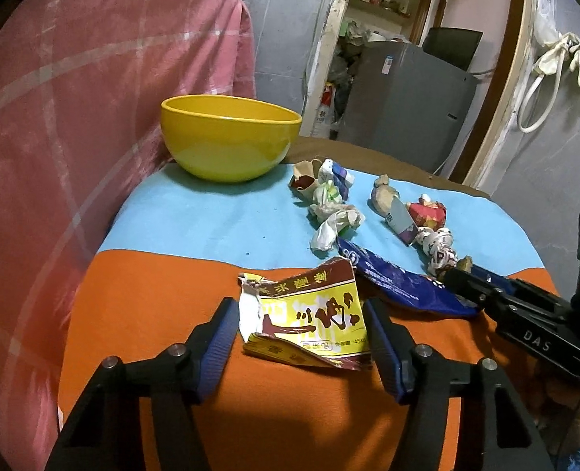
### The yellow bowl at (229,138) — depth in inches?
6.6

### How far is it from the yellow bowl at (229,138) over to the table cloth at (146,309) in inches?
5.1

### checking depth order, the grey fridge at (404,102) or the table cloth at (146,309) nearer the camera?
table cloth

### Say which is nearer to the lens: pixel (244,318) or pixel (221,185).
pixel (244,318)

